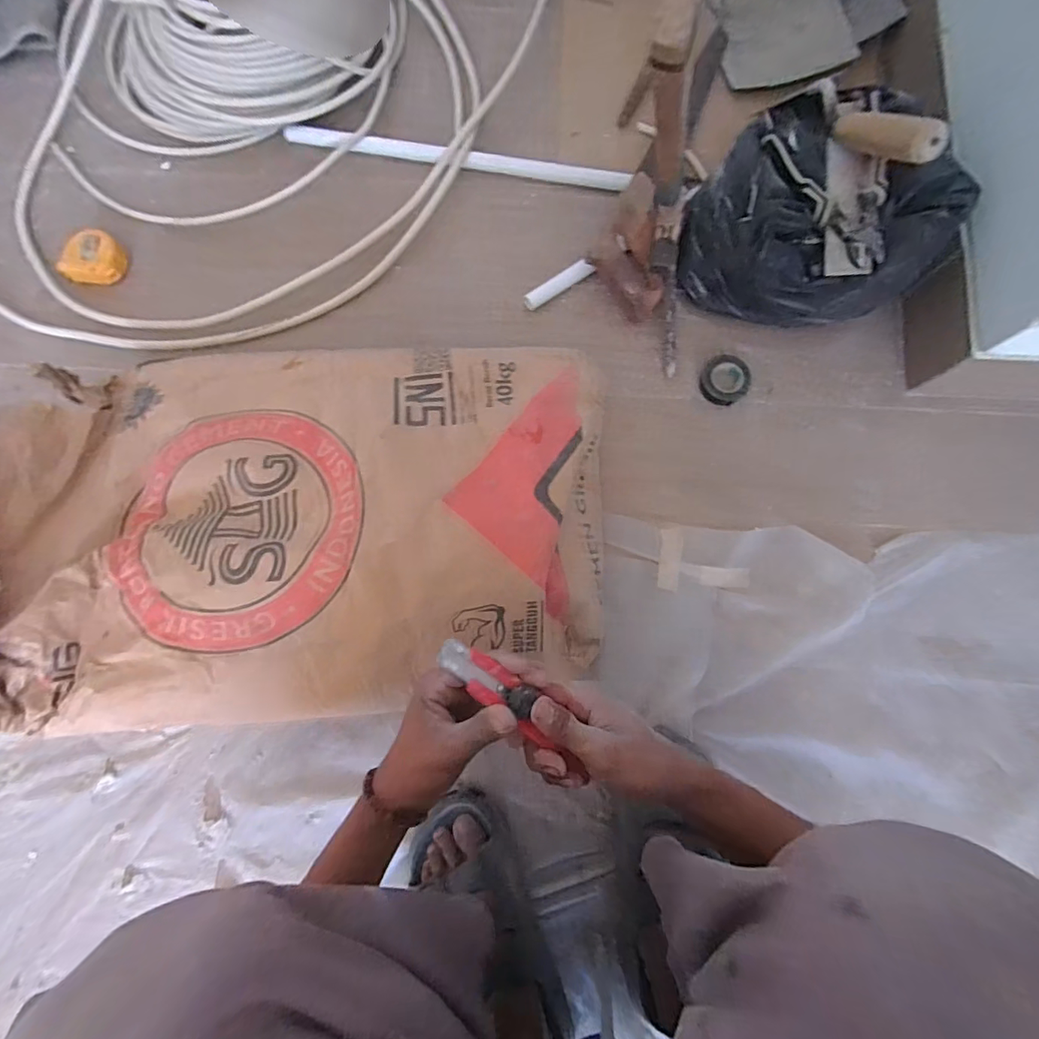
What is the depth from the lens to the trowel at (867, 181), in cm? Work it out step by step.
Opposite edges: (829, 78), (829, 278)
Physical size parallel to the image plane ≈ 19.5 cm
Size in the image = 278 − 78 = 200 px
Focal length ≈ 500 px
Distance from the camera = focal length × physical size ÷ size in the image = 500 × 19.5 ÷ 200 = 48.8 cm
